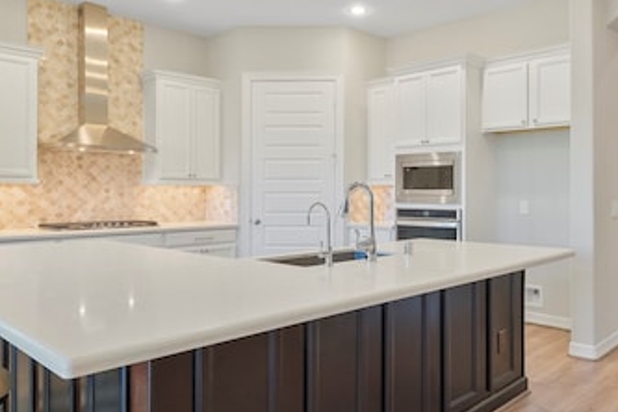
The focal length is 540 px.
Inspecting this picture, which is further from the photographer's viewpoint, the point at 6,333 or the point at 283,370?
the point at 283,370

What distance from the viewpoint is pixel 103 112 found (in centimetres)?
544

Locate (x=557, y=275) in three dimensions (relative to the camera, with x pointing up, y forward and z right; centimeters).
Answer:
(-63, 473, 226)

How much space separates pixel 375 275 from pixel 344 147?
141 inches

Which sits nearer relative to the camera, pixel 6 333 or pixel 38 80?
pixel 6 333

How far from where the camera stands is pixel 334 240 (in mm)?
5847

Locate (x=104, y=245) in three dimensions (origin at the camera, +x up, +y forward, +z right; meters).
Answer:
(-0.24, 3.48, -1.22)

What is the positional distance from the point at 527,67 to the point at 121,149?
149 inches

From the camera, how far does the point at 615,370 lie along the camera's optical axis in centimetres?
363

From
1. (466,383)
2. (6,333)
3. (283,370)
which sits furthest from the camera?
(466,383)

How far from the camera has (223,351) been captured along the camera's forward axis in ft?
6.03

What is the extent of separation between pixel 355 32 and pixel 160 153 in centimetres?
242

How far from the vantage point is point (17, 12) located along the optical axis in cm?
512

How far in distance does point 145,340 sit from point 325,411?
104 cm

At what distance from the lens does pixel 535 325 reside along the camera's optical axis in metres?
4.87

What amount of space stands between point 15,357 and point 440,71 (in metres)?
4.00

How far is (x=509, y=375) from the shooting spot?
3.18 meters

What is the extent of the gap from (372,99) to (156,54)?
238 cm

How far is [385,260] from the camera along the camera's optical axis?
274cm

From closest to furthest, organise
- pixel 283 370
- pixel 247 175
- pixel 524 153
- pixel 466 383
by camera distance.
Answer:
1. pixel 283 370
2. pixel 466 383
3. pixel 524 153
4. pixel 247 175

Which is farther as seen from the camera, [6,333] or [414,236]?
[414,236]

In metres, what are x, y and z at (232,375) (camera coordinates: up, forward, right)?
(-0.56, 1.86, -0.24)

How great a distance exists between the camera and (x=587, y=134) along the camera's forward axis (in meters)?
3.82
